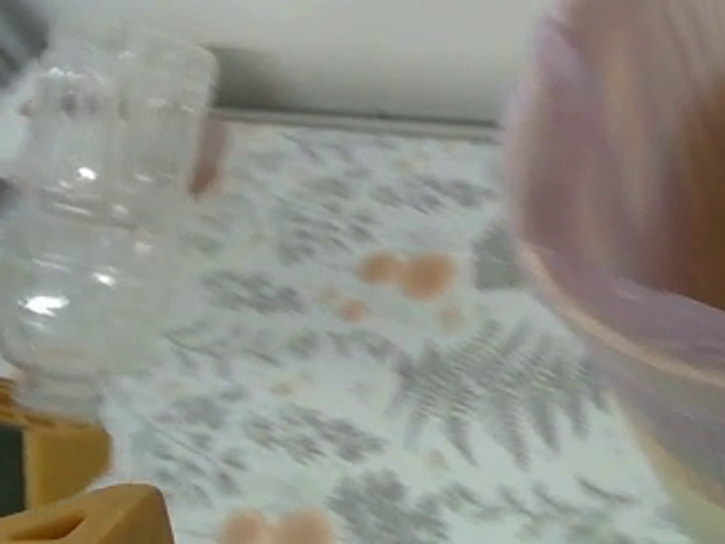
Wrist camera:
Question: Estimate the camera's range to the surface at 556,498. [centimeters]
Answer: It's about 48.8 cm away.

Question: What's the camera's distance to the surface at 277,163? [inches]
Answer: Roughly 30.0 in from the viewpoint.

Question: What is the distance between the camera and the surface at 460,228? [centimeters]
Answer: Looks like 63.3 cm.

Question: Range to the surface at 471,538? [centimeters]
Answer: 49.5 cm, roughly.

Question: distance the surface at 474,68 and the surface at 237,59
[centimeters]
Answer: roughly 26.2 cm

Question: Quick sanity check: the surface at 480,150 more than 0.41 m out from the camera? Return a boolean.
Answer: true

